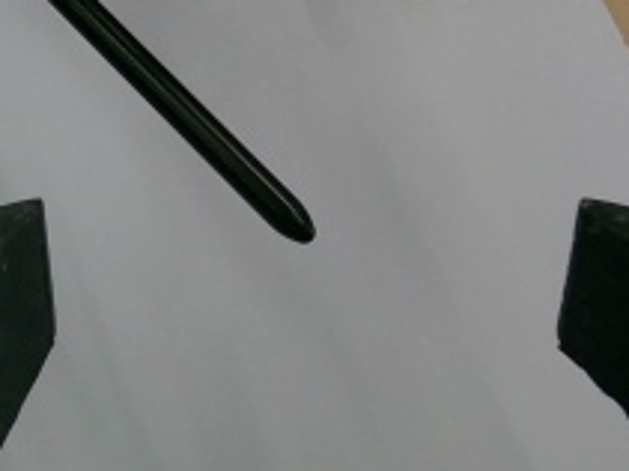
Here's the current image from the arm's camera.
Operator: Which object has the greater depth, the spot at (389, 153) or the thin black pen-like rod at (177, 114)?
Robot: the spot at (389, 153)
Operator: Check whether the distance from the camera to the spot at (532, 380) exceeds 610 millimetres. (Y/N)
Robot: N
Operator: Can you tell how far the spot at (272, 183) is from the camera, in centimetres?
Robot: about 12.5 centimetres
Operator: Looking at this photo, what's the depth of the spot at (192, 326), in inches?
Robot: about 8.4 inches
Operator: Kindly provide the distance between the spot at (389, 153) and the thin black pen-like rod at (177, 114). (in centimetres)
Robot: about 17.0 centimetres
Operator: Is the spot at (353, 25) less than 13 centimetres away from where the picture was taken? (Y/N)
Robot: N
